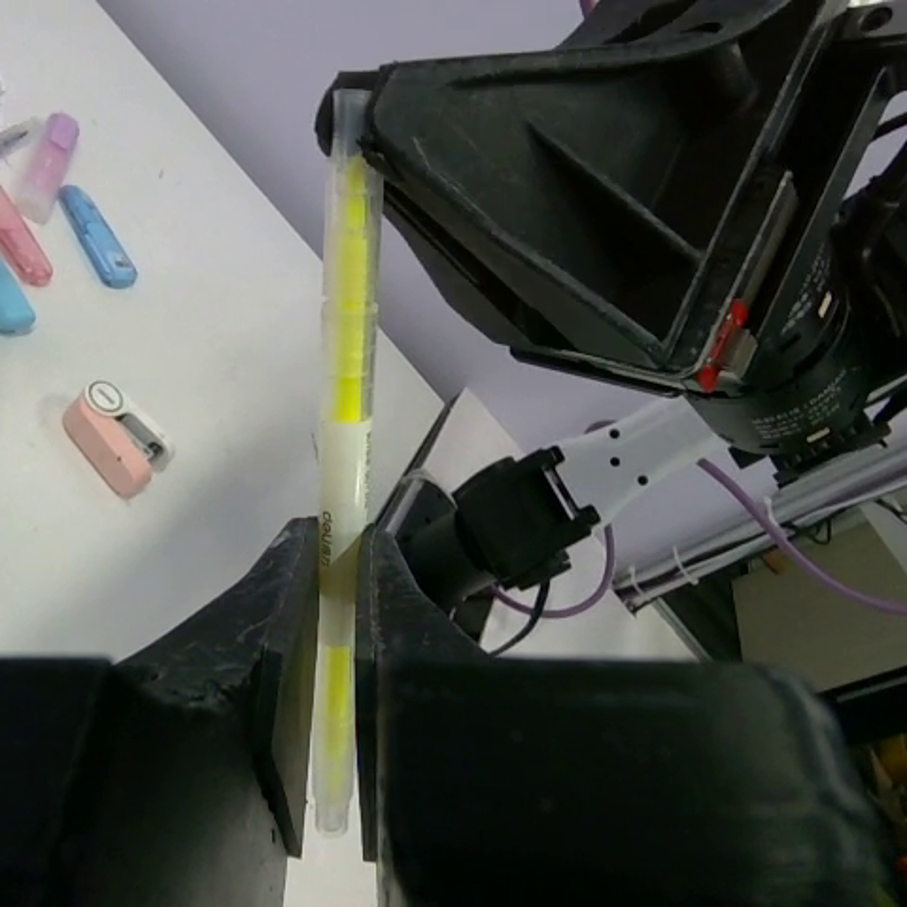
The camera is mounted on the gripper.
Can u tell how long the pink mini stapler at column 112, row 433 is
Along its longest axis, the pink mini stapler at column 112, row 433 measures 0.060 meters.
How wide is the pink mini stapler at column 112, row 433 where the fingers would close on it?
From the image, the width of the pink mini stapler at column 112, row 433 is estimated at 0.040 meters.
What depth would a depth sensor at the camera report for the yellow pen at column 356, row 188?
The estimated depth of the yellow pen at column 356, row 188 from the camera is 0.122 meters.
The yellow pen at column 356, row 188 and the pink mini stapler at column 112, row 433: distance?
Straight-line distance, the yellow pen at column 356, row 188 to the pink mini stapler at column 112, row 433: 0.336 meters.
